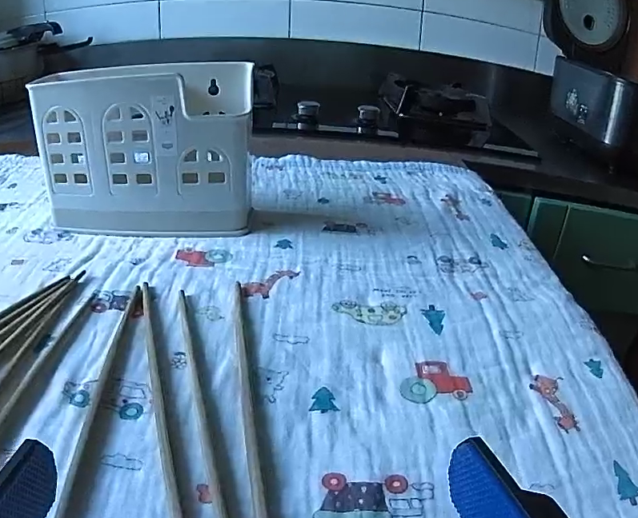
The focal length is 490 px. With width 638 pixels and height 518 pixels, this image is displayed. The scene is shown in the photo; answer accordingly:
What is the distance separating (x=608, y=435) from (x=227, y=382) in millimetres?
233

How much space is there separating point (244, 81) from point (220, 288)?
18.8 cm

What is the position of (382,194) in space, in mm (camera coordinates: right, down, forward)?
(70, -71, 537)

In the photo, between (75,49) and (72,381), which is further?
(75,49)

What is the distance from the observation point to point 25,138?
29.60 inches

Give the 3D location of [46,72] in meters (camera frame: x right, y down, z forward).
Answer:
(-0.707, -0.524, 1.111)

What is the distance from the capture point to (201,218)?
416 millimetres

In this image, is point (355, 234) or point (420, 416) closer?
point (420, 416)

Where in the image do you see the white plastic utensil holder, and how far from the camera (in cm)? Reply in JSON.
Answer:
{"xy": [143, 155], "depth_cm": 38.4}

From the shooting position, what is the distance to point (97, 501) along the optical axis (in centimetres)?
18.7

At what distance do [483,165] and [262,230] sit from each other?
48.0 cm

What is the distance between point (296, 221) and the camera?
459 millimetres

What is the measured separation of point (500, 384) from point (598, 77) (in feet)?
2.757

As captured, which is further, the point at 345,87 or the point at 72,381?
the point at 345,87

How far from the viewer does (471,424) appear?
0.830ft

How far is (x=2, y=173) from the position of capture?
56.1 centimetres

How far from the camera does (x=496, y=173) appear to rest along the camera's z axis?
774 millimetres

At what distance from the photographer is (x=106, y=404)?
24.0 centimetres
